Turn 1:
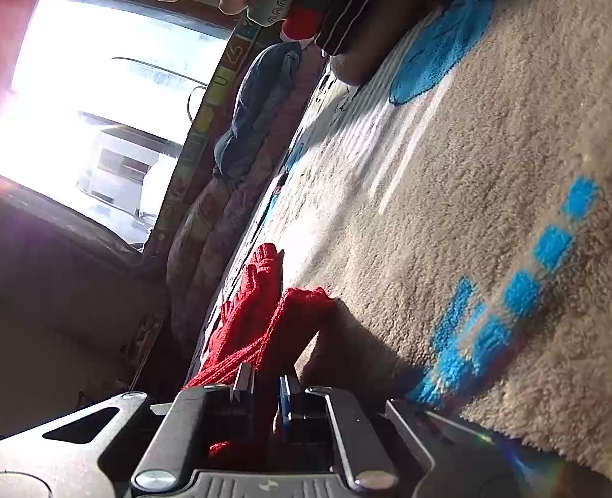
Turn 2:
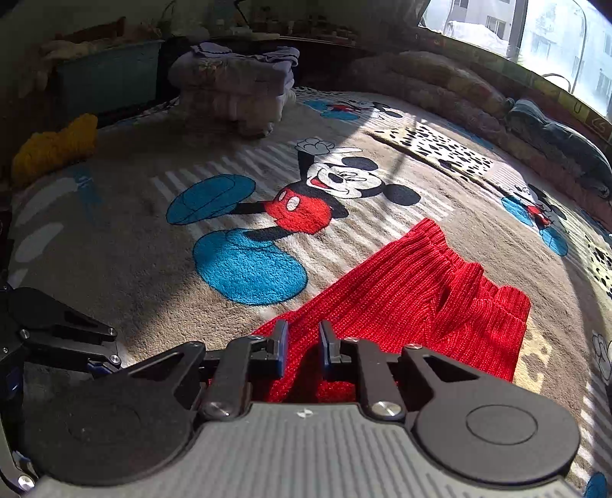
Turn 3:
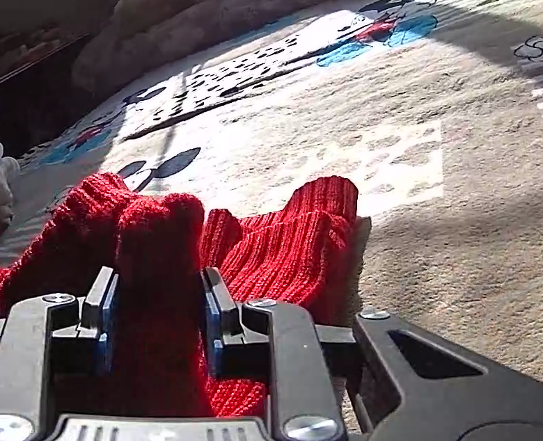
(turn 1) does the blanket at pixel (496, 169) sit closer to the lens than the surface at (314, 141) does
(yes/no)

yes

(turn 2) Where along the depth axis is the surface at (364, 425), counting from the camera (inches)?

Around 2.0 in.

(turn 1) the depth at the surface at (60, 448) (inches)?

I'd estimate 2.1 in.

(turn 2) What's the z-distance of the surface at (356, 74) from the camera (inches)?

It's roughly 42.2 in from the lens.

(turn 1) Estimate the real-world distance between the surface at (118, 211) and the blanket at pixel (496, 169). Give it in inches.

It comes to 81.6 in.

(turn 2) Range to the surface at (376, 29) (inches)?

It's 45.4 in away.

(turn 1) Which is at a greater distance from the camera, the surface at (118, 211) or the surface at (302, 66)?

I think the surface at (118, 211).

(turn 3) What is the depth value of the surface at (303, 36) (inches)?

The surface at (303, 36) sits about 37.0 in away.

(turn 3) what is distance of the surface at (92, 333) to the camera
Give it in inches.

Estimated at 3.7 in.

